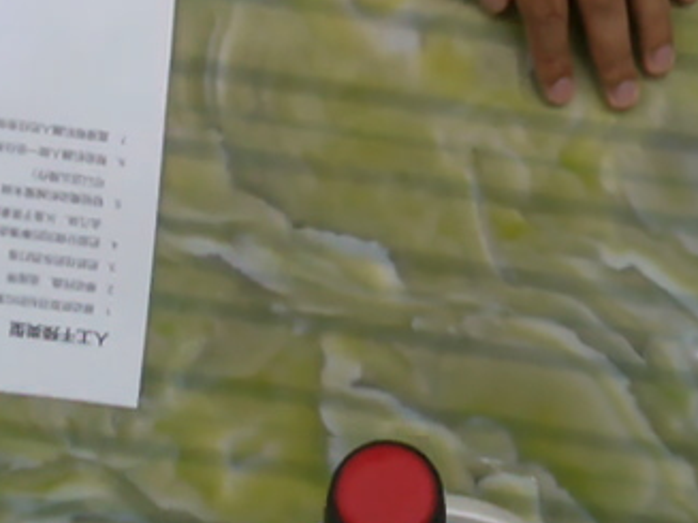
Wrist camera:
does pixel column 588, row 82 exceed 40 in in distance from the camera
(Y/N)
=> N
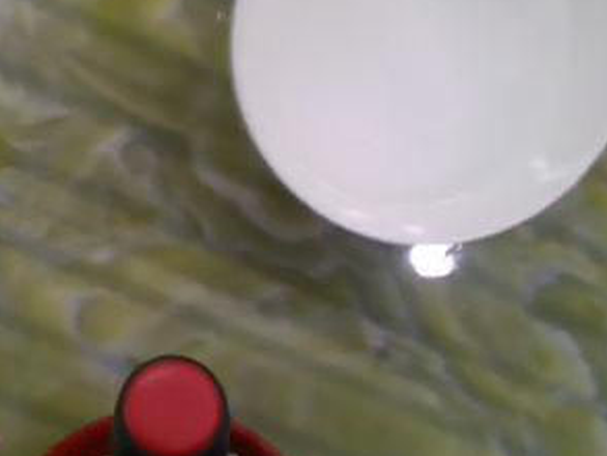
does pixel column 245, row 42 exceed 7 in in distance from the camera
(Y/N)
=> Y
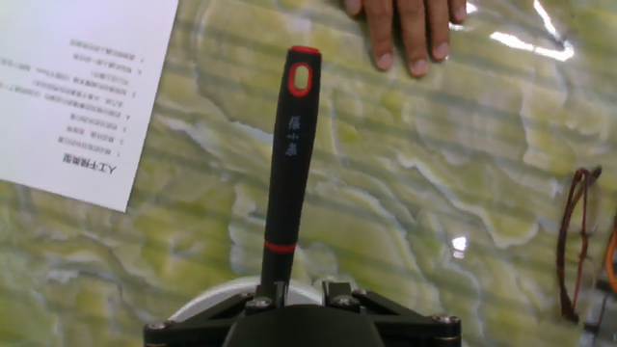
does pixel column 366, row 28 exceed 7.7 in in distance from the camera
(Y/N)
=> Y
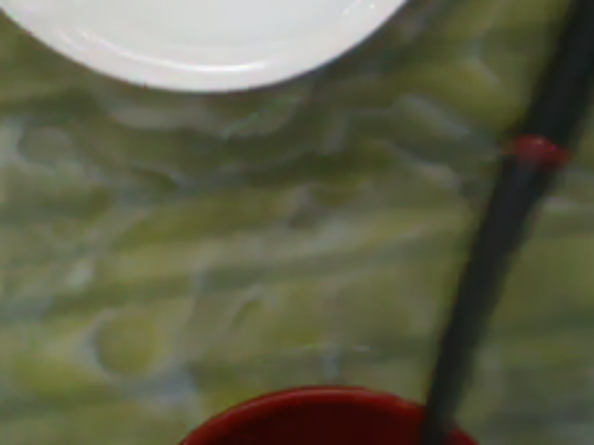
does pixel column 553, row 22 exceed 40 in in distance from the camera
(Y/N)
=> N
